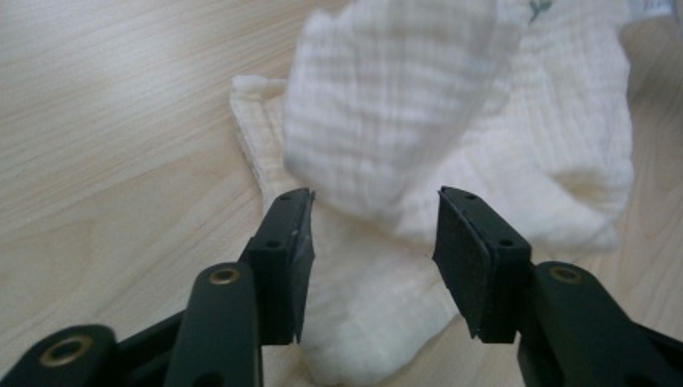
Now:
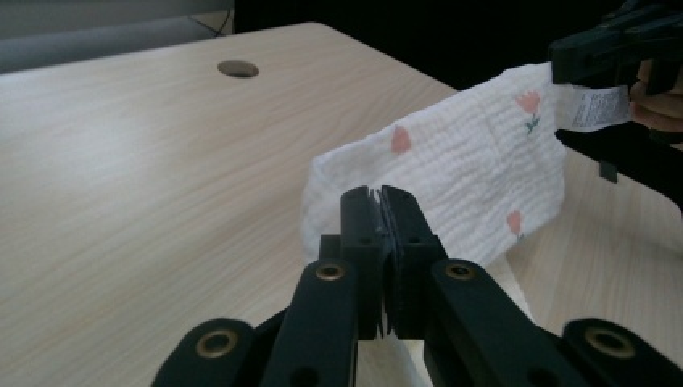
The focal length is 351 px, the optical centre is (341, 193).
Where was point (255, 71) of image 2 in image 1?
out of view
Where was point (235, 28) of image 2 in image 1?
out of view
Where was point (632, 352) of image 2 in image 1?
on the gripper
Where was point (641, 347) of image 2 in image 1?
on the gripper
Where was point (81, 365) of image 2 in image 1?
[110, 115]
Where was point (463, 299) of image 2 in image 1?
on the gripper
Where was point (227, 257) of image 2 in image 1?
[256, 46]
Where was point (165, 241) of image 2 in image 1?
[189, 27]
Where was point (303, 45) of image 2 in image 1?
out of view
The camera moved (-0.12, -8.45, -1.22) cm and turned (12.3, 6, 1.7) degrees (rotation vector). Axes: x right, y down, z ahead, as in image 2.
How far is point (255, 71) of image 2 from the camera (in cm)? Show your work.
In image 1: out of view, so can't triangulate
Depth ≈ 43.6 cm
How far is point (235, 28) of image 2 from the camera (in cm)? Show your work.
In image 1: out of view, so can't triangulate
Depth ≈ 132.5 cm
